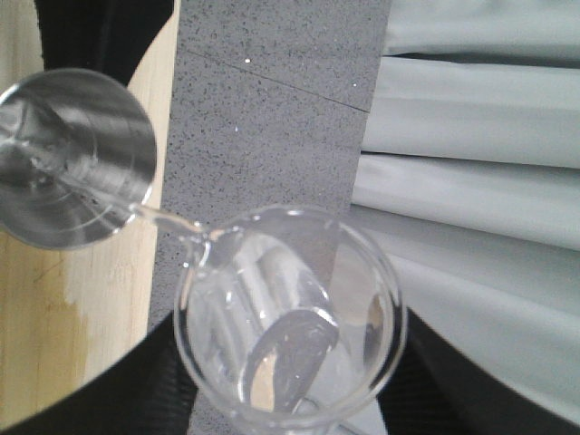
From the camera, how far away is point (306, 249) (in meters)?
0.118

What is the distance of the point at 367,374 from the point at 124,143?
94 millimetres

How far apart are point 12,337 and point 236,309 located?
0.212m

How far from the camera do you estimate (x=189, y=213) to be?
36.6cm

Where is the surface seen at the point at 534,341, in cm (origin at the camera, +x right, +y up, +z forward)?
(24.6, -13.6, 45.8)

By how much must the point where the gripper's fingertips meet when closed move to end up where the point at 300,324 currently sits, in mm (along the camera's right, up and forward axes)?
(1, 0, 2)

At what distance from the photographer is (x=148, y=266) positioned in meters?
0.323

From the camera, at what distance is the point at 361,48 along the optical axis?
0.514 metres

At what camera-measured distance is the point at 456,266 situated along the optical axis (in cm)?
51.5

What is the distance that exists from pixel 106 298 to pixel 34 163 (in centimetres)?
19.3

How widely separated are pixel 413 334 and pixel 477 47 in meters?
0.479

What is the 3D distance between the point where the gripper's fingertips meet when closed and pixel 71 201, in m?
0.075

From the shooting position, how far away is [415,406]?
8.6 cm

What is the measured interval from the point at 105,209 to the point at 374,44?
18.76 inches

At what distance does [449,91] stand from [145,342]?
488mm

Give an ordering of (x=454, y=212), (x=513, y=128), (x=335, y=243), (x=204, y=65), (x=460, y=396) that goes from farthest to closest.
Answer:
(x=454, y=212) > (x=513, y=128) > (x=204, y=65) > (x=335, y=243) > (x=460, y=396)

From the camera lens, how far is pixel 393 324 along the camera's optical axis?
0.098 meters

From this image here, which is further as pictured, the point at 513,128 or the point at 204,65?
the point at 513,128

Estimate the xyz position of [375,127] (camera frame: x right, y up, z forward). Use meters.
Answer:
(0.104, 0.102, 0.562)

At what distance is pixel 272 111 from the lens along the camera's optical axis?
0.418 m

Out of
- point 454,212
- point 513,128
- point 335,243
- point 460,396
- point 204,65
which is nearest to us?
point 460,396

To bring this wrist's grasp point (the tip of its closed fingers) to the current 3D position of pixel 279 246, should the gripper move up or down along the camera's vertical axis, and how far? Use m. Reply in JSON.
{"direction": "up", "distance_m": 0.022}

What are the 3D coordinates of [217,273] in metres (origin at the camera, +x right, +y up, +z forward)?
(-0.019, -0.016, 0.109)

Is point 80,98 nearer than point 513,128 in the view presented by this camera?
Yes

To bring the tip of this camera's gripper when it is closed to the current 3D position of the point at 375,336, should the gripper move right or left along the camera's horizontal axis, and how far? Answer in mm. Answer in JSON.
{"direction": "right", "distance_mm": 19}

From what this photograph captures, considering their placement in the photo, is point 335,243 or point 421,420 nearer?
point 421,420

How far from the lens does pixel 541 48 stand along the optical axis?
0.453 m
